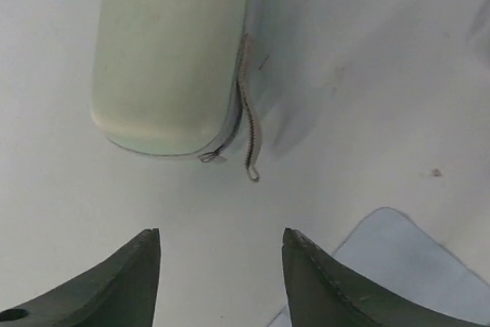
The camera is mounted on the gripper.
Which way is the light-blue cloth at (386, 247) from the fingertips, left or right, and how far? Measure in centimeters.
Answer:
8.5 right
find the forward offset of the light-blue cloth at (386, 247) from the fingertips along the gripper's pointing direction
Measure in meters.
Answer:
0.030
